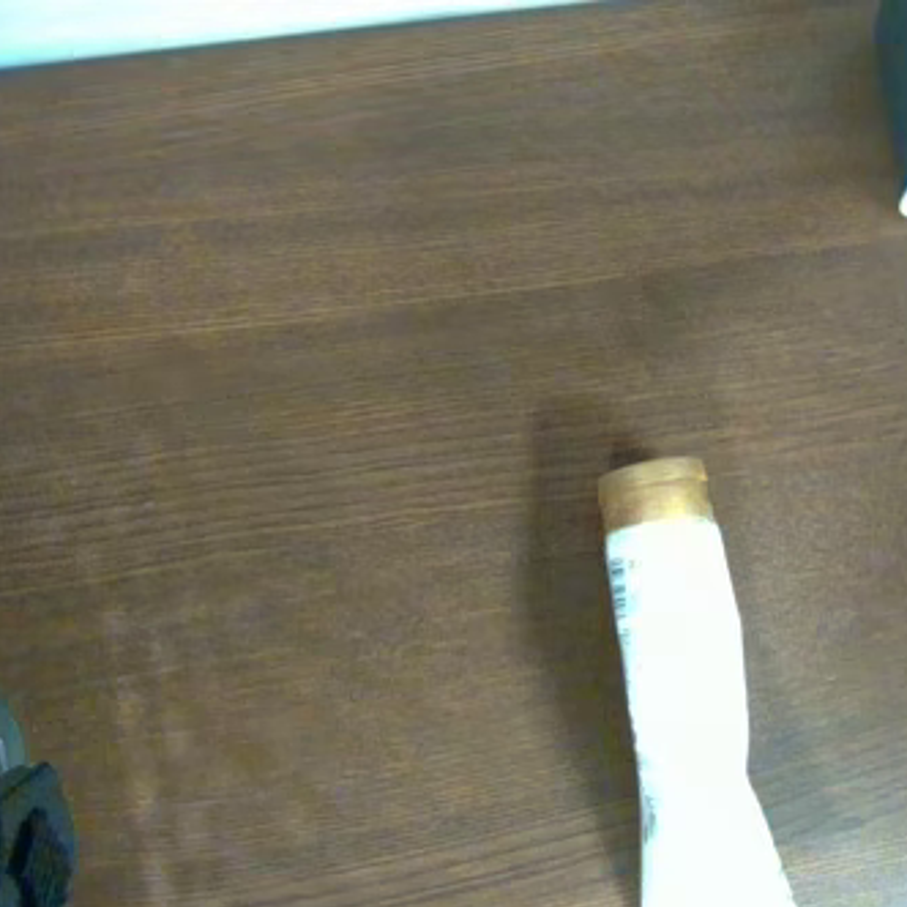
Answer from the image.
Judging by eye, the tan cap is 0.382 metres from the camera.
The side-to-side move that centers the gripper on the tan cap is 0.057 metres to the right.
